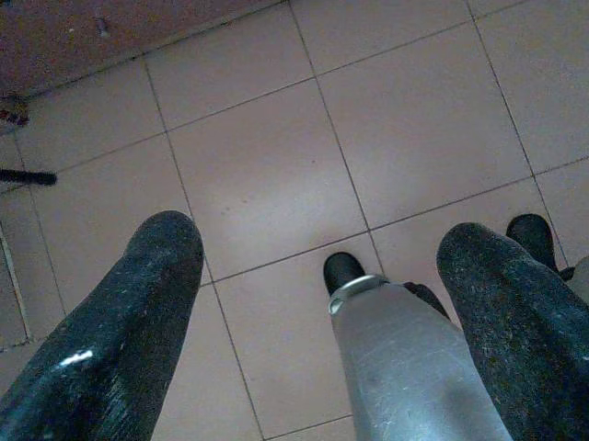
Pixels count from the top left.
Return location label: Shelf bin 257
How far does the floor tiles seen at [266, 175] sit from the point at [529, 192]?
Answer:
~44.7 centimeters
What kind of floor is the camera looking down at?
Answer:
It is looking down at a floor of pale, pinkish-beige square tiles with dark grout lines.
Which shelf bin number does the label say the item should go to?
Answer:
The label says it should go to shelf bin 257.
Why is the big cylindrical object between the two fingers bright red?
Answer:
It isn't red; the cylindrical object is silvery grey.
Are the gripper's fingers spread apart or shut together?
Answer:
Open, spread apart
